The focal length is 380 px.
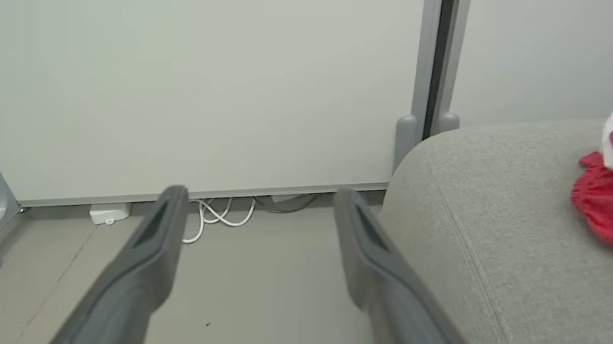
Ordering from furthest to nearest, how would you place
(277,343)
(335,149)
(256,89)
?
1. (335,149)
2. (256,89)
3. (277,343)

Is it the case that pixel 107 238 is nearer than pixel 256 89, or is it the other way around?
pixel 256 89

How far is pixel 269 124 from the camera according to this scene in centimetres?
76.7

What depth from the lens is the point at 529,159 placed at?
0.405m

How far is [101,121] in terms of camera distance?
743 millimetres

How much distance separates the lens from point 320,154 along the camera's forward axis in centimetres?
81.1

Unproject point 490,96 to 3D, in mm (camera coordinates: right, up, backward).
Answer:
(353, 145, -757)

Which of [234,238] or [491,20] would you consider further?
[234,238]

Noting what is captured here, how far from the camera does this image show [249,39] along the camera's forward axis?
2.197 ft

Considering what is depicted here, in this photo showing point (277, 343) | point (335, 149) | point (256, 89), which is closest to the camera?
point (277, 343)

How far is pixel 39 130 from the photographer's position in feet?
2.448

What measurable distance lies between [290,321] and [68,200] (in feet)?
2.046

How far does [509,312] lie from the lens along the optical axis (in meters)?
0.274

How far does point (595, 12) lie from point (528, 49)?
0.370ft

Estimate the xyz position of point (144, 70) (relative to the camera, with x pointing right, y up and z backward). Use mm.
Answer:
(-314, 197, -689)

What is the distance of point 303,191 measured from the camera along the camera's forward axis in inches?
34.09

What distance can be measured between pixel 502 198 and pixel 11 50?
0.844 meters

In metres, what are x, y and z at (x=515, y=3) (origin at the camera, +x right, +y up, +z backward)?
(0.348, 0.284, -0.658)

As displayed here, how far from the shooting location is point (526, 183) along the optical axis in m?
0.370

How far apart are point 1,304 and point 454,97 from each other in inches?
39.55

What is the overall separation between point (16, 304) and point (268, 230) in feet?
1.804

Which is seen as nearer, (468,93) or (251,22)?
(251,22)

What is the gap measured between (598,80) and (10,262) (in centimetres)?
129.1
